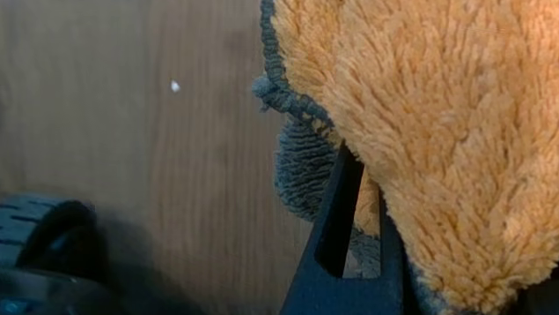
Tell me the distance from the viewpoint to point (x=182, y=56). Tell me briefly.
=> The estimated depth of point (x=182, y=56) from the camera is 57.8 centimeters.
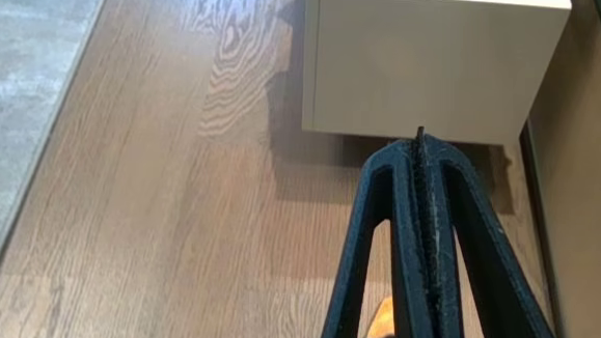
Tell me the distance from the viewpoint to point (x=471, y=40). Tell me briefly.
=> The estimated depth of point (x=471, y=40) from the camera is 99.0 centimeters.
